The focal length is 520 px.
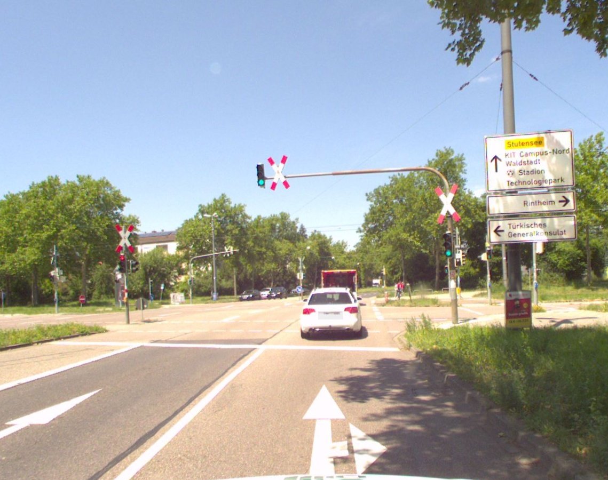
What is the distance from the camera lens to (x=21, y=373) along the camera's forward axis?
9.63m

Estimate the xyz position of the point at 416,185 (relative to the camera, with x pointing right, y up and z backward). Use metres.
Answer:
(11.97, 5.60, -55.39)

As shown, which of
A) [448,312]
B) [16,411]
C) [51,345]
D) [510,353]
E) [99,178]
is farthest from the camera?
[99,178]

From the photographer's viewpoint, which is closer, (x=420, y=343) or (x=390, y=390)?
(x=390, y=390)

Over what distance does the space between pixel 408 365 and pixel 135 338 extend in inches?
393

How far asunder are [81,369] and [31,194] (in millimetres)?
60660

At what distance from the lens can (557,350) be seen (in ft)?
29.3

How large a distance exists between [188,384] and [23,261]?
64.8 m

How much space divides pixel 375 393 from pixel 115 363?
20.1ft

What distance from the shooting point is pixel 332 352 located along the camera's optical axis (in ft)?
37.2

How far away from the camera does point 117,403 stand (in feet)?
22.5

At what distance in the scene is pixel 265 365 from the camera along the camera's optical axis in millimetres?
9754

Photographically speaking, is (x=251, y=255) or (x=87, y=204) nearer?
(x=87, y=204)

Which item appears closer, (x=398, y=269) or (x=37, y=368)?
(x=37, y=368)

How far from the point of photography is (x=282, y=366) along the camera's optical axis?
9533mm

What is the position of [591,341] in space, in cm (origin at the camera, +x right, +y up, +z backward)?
(587, -204, -1029)

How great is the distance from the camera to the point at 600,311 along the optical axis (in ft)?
61.0

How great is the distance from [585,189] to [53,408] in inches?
2001

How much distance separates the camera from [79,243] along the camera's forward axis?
60.4 metres

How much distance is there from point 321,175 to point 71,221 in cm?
4974

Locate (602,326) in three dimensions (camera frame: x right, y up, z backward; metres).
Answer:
(7.70, -2.22, -13.01)

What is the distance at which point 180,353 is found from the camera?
11957mm

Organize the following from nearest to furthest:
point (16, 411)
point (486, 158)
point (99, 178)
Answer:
point (16, 411) → point (486, 158) → point (99, 178)
